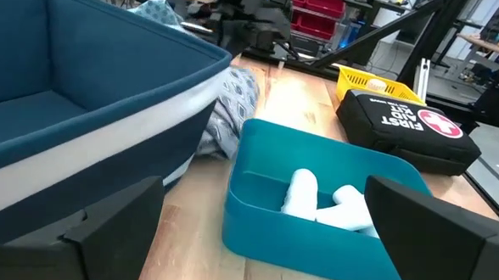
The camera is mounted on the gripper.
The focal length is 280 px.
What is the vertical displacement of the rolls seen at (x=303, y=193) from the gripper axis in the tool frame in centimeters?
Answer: Offset is 8 cm down.
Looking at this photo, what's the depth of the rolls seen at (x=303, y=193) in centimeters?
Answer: 27 cm, roughly.
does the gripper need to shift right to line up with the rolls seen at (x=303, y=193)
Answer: yes
